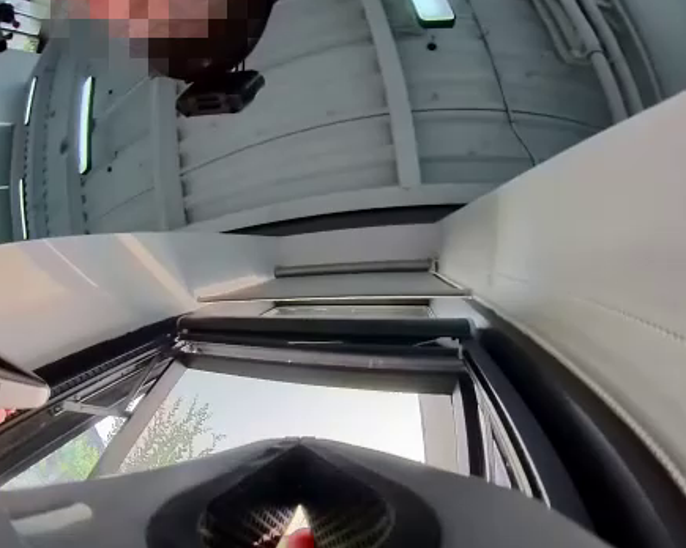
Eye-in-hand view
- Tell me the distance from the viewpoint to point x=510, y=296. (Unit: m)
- 0.379 m
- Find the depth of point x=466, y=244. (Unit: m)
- 0.642 m
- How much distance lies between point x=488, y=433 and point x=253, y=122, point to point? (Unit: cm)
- 198.9 cm
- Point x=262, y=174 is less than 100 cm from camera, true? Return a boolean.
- false
